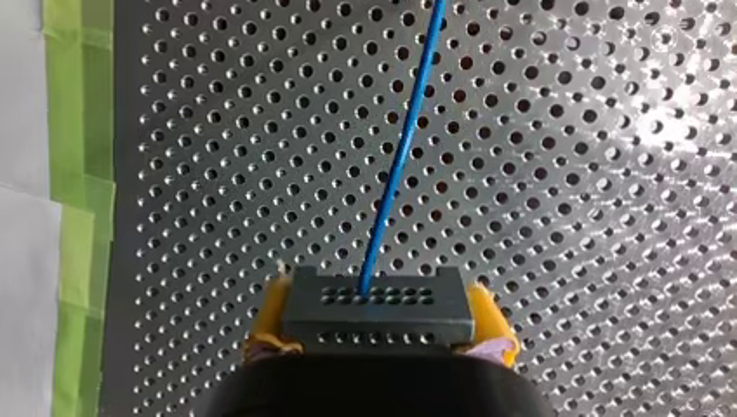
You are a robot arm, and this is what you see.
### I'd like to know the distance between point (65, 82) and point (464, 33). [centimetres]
27.5 cm

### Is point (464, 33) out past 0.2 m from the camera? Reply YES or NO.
YES

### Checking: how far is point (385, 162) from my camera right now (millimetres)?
349 mm

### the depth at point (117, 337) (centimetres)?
41.8 cm

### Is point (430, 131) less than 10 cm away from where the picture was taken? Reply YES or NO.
NO

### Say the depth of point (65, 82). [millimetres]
366 mm

